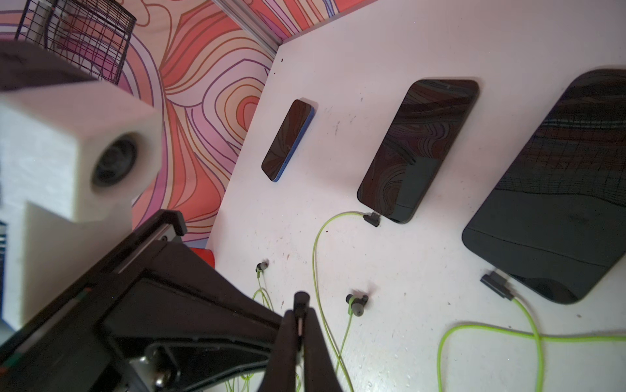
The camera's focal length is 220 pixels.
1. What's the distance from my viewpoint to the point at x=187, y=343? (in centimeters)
The depth of the point at x=187, y=343 is 9.3 centimeters.
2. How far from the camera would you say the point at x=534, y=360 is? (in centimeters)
From the viewpoint of this photo, the point at x=534, y=360 is 15.0 centimeters away.
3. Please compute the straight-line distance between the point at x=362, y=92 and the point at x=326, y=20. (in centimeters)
As the crow flies, the point at x=362, y=92 to the point at x=326, y=20 is 26.7 centimeters.
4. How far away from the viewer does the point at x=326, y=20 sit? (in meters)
The point at x=326, y=20 appears at a camera distance of 0.482 meters.
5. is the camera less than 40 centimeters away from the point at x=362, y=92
yes
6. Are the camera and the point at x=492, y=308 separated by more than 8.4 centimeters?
yes
